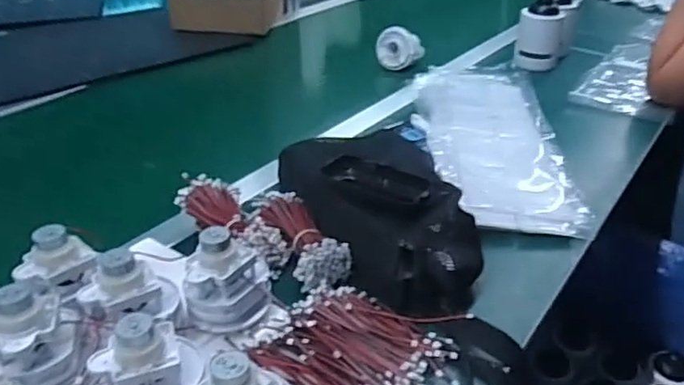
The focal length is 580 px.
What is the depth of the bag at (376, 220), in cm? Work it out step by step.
Endpoints: (330, 138), (461, 314)
True size ≈ 21.6 cm
Apparent size = √((461 - 330)² + (314 - 138)²) = 219 px
Depth = focal length · true size / apparent size = 580 · 21.6 / 219 = 57.2 cm
